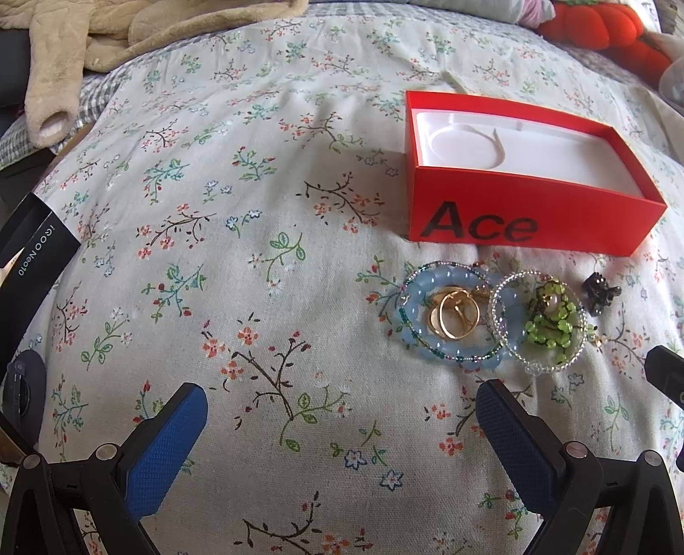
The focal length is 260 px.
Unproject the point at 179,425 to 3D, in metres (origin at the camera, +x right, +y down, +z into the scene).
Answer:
(-0.053, 0.044, 0.085)

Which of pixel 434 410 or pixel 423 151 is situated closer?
pixel 434 410

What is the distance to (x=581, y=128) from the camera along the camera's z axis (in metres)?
0.170

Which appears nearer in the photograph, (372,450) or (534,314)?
(372,450)

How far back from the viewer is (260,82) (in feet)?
1.093

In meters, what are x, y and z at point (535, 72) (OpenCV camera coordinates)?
(0.288, -0.324, 0.323)

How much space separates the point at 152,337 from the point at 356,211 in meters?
0.146

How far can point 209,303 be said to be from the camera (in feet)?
0.544

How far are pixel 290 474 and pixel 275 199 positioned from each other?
6.44 inches

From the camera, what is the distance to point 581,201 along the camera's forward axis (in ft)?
0.441

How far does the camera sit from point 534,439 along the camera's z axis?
0.223ft

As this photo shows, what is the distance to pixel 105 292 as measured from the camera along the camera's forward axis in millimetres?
172

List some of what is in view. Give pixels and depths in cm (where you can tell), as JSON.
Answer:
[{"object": "beige fleece garment", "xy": [86, 38]}, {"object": "clear bead bracelet", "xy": [498, 324]}, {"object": "open red box", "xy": [530, 222], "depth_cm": 15.8}, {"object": "blue bead bracelet", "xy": [412, 318]}, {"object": "black box", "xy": [30, 255]}]

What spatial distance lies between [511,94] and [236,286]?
38.1 cm

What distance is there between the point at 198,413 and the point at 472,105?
243mm

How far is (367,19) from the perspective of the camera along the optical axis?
0.342 m

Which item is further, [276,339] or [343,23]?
[343,23]

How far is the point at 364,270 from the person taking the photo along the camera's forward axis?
0.179 meters
